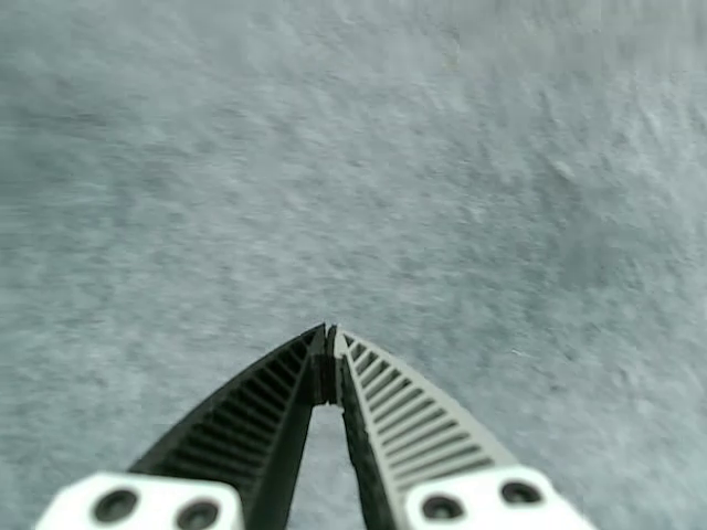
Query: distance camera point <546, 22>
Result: Around 24.0 cm.
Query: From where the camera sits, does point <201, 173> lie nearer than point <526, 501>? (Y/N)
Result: N.
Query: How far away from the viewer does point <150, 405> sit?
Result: Around 22.6 cm.
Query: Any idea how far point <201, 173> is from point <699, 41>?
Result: Around 25.1 cm.
